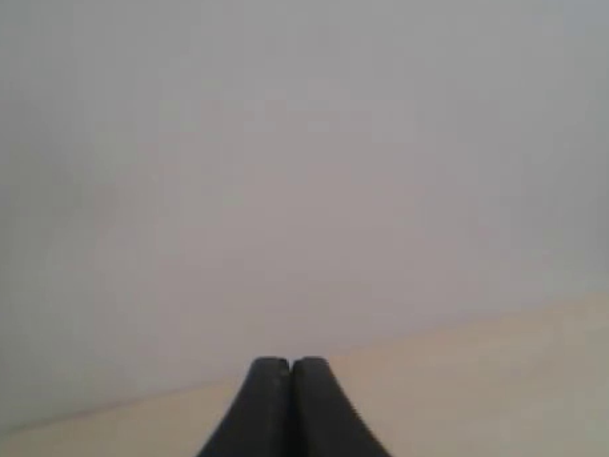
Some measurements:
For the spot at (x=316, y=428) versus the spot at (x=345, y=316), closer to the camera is the spot at (x=316, y=428).
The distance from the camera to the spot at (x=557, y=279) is 741 millimeters.
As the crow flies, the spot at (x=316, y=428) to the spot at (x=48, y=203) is 589 millimeters.
